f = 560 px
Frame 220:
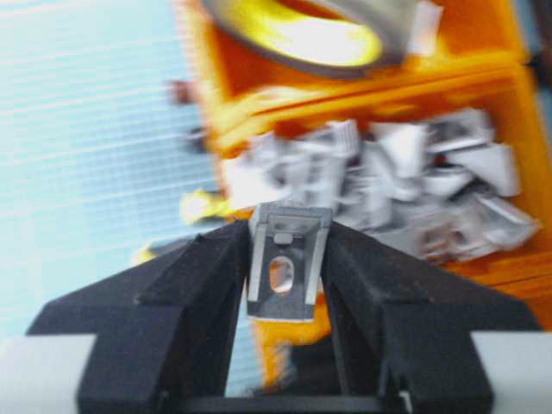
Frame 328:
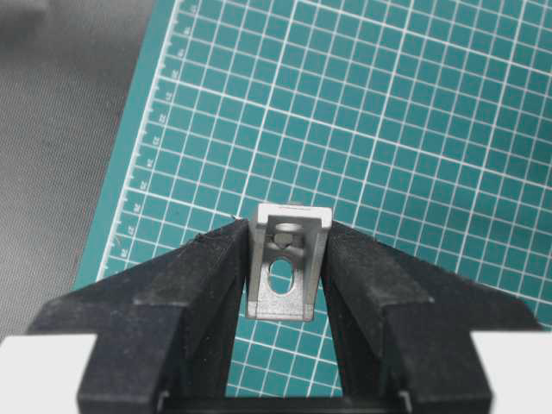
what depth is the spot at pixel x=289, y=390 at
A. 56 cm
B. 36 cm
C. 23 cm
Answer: C
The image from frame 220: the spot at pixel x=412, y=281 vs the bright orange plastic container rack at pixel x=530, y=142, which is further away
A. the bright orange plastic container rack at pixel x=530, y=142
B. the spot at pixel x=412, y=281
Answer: A
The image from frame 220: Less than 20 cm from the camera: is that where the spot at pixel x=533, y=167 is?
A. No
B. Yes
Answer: A
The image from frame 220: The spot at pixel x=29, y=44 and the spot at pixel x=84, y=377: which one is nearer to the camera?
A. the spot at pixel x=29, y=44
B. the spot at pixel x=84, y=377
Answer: B
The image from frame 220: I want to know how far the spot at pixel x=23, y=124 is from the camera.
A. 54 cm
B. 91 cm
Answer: A
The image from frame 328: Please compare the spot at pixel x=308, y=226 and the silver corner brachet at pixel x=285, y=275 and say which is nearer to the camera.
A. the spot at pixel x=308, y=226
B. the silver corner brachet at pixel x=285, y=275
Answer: A
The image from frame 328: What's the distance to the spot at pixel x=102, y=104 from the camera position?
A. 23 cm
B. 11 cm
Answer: A
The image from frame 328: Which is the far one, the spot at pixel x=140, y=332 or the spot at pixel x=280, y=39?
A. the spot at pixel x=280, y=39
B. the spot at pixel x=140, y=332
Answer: A
